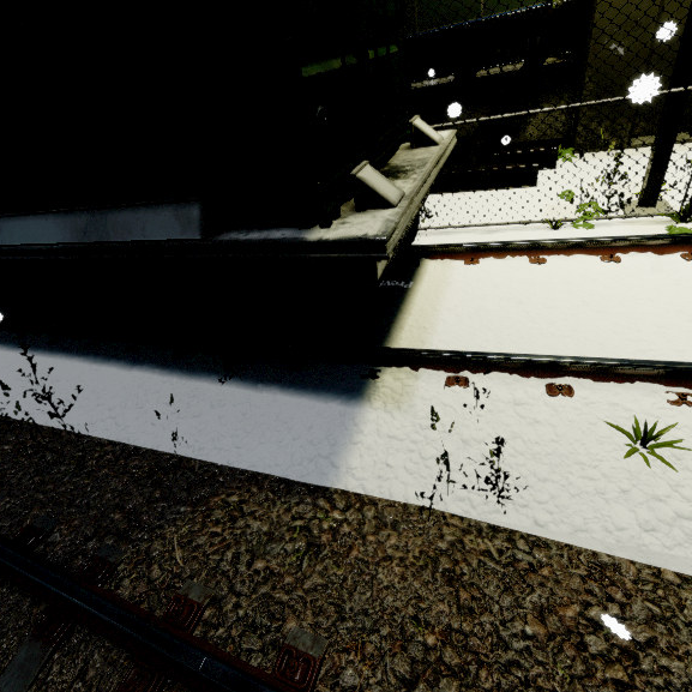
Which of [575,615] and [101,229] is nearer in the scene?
[575,615]

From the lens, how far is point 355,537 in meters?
2.41

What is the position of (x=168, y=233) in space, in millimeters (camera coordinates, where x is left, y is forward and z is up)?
(1322, 2795, 841)

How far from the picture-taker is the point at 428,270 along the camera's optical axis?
468 cm

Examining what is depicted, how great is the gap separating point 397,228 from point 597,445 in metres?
1.91

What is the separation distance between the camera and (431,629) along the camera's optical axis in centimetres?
195

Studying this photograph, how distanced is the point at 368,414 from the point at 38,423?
3389 mm

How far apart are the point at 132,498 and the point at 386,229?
2675 mm

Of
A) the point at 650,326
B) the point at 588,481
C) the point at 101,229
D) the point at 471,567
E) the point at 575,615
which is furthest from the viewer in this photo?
the point at 650,326

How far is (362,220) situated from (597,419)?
207 cm

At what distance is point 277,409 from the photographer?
3292 millimetres

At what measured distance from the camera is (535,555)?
2.21 m

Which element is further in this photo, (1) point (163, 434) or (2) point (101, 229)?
(1) point (163, 434)

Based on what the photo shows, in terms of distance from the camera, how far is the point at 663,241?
13.4 ft

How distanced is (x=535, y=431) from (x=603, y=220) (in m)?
4.22

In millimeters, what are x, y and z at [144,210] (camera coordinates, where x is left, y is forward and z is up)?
(1547, 2873, 1042)

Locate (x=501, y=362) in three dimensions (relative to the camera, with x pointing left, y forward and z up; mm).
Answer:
(-1228, 3072, -127)

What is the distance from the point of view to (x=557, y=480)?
2.44 m

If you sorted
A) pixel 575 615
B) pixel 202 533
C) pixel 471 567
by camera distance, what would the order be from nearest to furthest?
pixel 575 615
pixel 471 567
pixel 202 533

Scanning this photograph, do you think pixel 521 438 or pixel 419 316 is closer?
pixel 521 438

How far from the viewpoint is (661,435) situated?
2.46 metres

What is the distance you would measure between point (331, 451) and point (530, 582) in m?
1.44

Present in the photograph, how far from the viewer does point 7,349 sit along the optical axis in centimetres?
499
